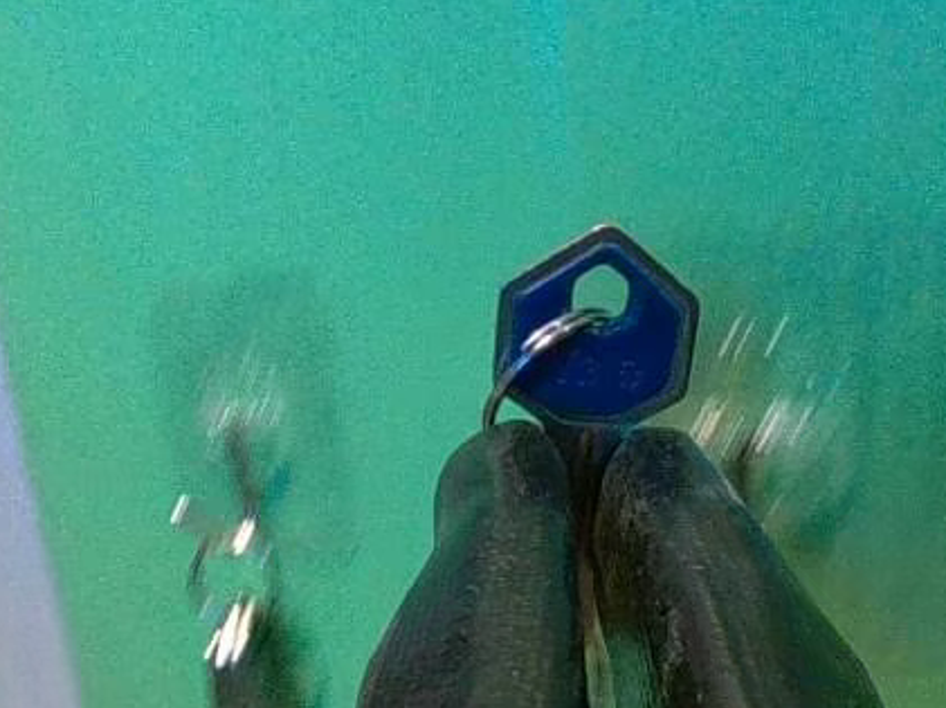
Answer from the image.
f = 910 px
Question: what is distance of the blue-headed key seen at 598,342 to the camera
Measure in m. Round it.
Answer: 0.10

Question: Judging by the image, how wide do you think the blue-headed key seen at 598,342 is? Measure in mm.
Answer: 22

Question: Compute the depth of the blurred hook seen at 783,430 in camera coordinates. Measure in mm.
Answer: 117

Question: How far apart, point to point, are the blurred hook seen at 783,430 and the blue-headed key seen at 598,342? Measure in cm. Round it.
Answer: 3

